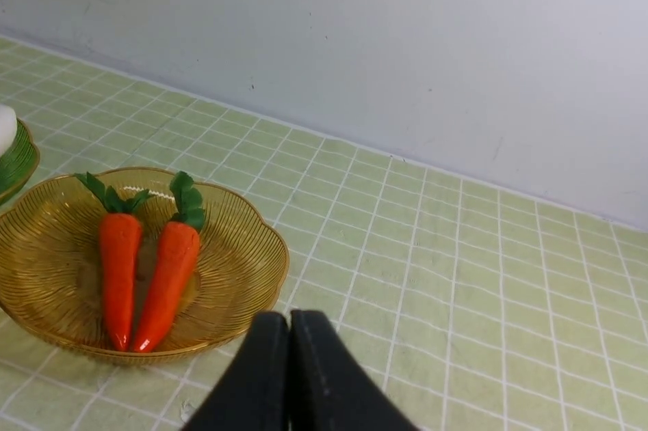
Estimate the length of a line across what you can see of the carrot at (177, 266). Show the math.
True span ≈ 3.4 cm
Edges: (156, 261), (194, 270)
Span in pixels = √((194 - 156)² + (270 - 261)²) = 39 px
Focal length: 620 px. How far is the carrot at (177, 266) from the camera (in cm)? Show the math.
Distance = focal length × true span / span in pixels = 620 × 3.4 / 39 = 54.1 cm
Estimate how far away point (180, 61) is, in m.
0.903
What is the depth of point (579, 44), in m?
0.724
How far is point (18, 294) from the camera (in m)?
0.487
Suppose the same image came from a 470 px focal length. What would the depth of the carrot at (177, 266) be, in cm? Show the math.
Distance = focal length × true span / span in pixels = 470 × 3.4 / 39 = 41.0 cm
